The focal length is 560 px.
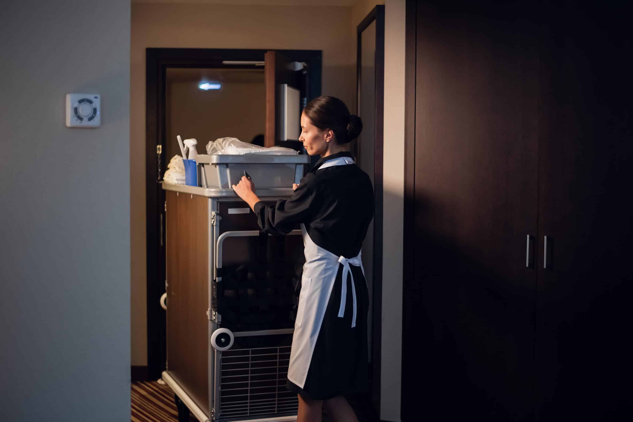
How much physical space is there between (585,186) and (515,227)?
0.31 m

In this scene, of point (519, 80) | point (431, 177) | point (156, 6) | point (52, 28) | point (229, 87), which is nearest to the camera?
point (52, 28)

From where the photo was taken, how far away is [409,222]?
8.55 feet

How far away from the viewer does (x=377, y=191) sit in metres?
2.74

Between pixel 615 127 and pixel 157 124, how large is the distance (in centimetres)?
246

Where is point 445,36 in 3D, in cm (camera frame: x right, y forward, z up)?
(55, 239, 75)

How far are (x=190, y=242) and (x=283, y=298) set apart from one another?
493mm

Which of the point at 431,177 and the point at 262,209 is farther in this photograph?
the point at 431,177

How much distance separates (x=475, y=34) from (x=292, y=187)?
97 cm

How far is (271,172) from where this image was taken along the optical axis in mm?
2250

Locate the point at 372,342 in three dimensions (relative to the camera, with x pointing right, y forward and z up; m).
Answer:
(0.28, 2.77, -0.65)

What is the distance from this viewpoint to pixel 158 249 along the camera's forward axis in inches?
133

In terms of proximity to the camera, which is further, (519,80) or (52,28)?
(519,80)

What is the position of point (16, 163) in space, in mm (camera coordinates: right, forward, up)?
(-918, 1708, 145)

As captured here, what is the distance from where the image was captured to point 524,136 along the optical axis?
6.77 ft

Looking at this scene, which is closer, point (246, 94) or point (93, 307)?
point (93, 307)

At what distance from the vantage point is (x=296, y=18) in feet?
11.0

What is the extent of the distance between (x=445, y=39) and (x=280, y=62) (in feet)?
2.60

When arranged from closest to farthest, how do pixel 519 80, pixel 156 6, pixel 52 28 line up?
pixel 52 28 < pixel 519 80 < pixel 156 6

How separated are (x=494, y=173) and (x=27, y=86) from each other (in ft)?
5.50

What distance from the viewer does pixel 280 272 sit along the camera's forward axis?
7.32 ft

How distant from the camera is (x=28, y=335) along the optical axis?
1743 millimetres

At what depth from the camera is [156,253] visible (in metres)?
3.37
